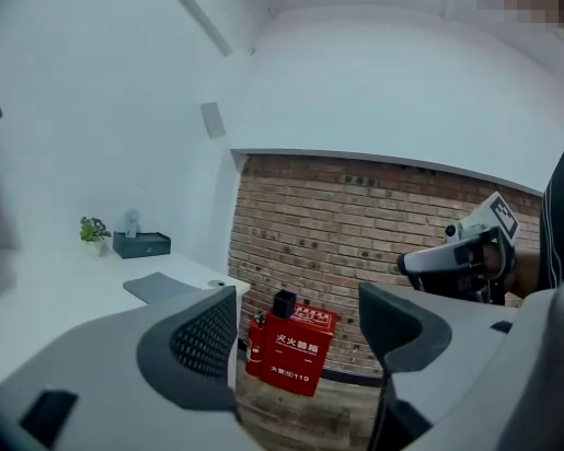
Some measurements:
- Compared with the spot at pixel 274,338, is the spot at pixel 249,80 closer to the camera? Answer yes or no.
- no
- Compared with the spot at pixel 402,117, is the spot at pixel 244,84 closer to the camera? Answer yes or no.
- no
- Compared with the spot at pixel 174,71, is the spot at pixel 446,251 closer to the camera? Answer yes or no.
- yes
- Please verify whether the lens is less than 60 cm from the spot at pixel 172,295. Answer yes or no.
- yes
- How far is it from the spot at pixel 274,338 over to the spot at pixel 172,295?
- 62.0 cm
